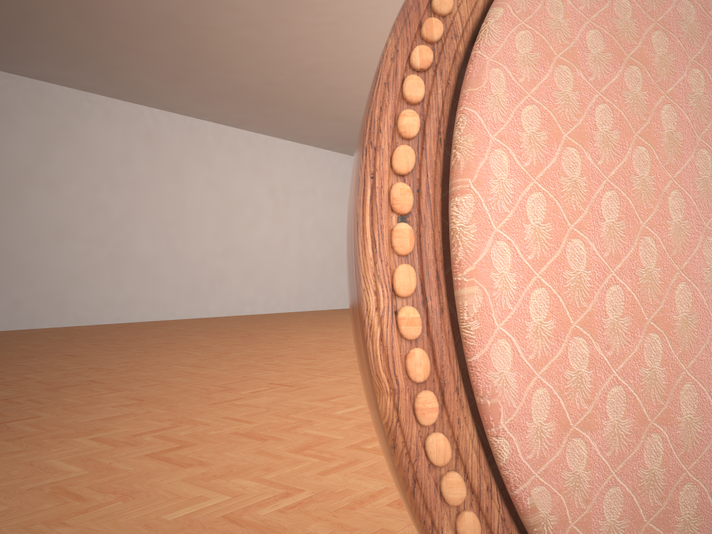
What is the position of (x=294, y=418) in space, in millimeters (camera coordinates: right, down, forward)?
(-324, 760, 3243)

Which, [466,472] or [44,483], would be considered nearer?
[466,472]

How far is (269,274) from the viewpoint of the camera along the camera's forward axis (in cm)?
1386

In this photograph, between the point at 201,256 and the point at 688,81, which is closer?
the point at 688,81

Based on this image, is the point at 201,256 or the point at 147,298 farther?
the point at 201,256

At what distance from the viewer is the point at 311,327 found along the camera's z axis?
9667mm

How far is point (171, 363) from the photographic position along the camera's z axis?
5.51 meters

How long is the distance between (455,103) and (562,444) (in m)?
0.14

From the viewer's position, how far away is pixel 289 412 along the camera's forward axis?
134 inches

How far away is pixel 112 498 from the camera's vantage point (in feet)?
6.81

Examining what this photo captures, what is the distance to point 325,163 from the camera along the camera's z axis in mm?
15383

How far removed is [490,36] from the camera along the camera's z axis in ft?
0.73

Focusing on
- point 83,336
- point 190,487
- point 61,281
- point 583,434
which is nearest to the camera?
point 583,434

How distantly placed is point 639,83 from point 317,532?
1769 millimetres

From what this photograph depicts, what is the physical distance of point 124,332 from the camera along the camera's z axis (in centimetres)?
905

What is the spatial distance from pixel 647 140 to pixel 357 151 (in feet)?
0.34

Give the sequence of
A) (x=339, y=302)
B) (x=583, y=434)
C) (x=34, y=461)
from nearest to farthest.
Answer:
(x=583, y=434) → (x=34, y=461) → (x=339, y=302)

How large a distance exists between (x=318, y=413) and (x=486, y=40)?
3.27 m

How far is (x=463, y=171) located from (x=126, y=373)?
16.8ft

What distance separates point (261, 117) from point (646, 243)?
41.6 feet

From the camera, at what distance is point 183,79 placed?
9977 millimetres

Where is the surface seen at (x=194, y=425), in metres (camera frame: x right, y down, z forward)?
(-0.82, 0.76, 3.11)

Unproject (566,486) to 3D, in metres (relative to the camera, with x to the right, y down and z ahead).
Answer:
(0.07, 0.07, 0.20)
